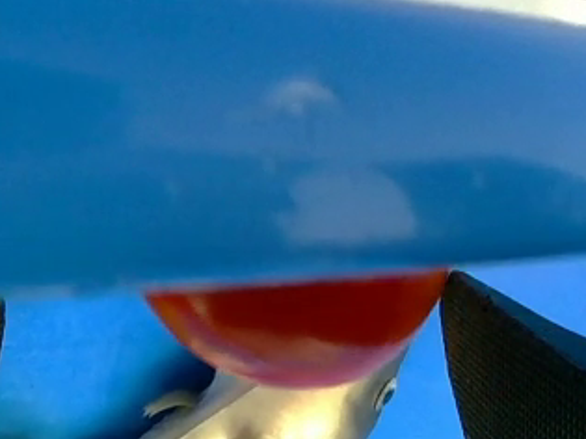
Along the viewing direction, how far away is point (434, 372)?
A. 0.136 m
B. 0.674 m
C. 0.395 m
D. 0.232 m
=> D
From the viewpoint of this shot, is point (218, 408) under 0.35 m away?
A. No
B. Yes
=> B
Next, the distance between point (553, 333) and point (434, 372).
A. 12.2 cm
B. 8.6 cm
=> A
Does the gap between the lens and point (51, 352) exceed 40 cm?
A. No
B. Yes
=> A
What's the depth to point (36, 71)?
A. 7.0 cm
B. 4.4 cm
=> A
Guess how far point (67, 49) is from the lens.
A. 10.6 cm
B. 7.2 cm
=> B
